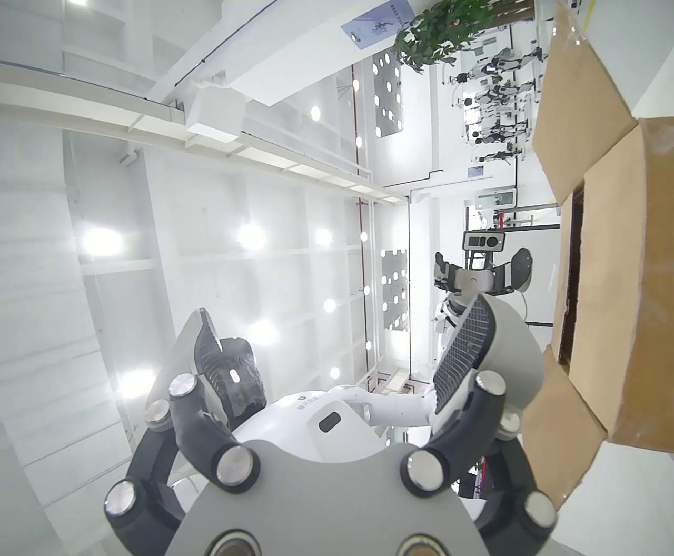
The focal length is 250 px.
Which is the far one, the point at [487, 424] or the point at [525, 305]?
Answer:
Between the point at [487, 424] and the point at [525, 305], the one lying at greater depth is the point at [525, 305].
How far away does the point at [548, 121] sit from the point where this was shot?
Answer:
Measured from the camera, the point at [548, 121] is 319 millimetres away.
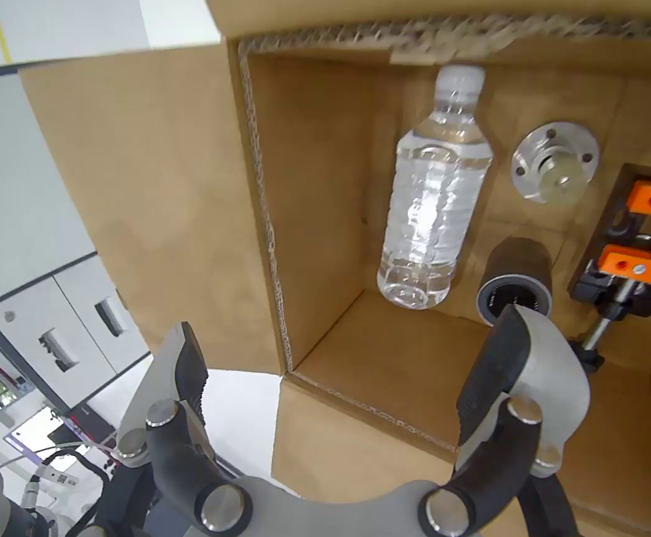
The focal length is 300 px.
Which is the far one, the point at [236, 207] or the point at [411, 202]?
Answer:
Between the point at [236, 207] and the point at [411, 202], the one lying at greater depth is the point at [411, 202].
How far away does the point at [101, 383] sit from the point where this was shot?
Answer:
Measured from the camera, the point at [101, 383] is 739 millimetres away.
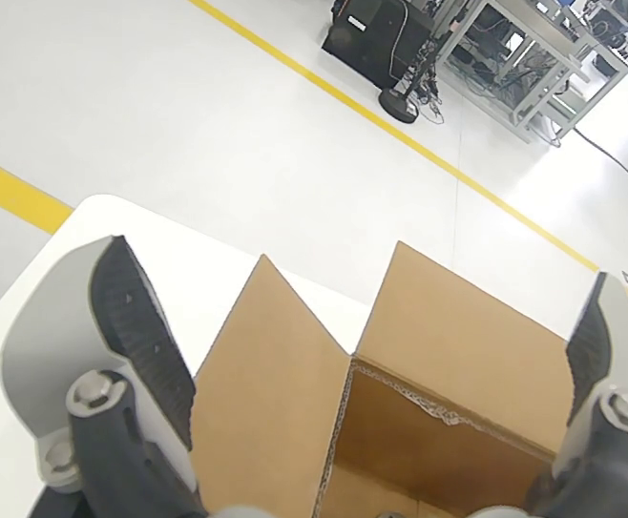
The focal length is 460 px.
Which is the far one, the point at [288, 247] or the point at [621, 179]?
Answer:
Between the point at [288, 247] and the point at [621, 179], the one lying at greater depth is the point at [621, 179].
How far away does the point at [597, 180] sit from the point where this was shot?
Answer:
Measured from the camera, the point at [597, 180] is 3685 millimetres away.
